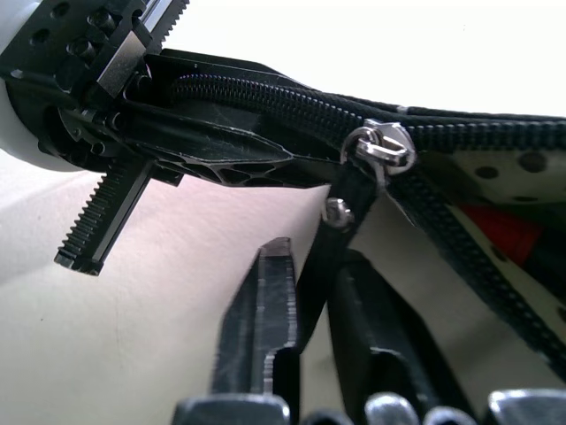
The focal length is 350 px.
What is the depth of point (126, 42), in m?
0.089
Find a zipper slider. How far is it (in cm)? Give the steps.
Location: (384, 145)
Edges: (356, 129), (400, 173)
Span in pixels = sqrt((400 - 356)^2 + (173 - 129)^2) = 62 px
Actual span: about 1.2 cm
Distance = focal length * actual span / span in pixels = 350 * 1.2 / 62 = 6.8 cm
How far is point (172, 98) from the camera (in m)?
0.098
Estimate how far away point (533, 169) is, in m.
0.062
